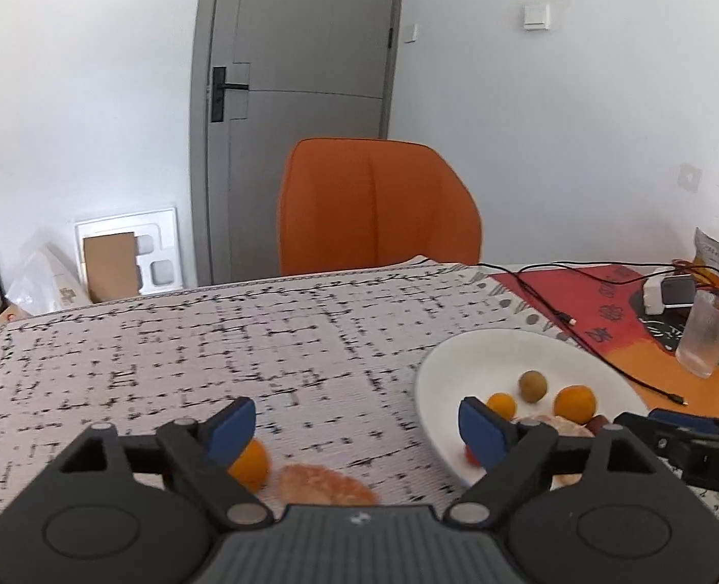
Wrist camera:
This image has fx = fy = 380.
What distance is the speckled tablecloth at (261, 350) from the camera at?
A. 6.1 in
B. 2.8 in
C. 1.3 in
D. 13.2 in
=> D. 13.2 in
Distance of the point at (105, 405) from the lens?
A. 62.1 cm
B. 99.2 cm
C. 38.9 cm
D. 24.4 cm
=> D. 24.4 cm
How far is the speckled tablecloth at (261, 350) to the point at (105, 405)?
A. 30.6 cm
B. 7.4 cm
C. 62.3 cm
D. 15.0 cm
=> D. 15.0 cm
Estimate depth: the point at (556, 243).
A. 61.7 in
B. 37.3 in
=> B. 37.3 in
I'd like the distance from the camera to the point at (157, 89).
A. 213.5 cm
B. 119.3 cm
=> B. 119.3 cm
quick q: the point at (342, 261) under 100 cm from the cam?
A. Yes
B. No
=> A. Yes
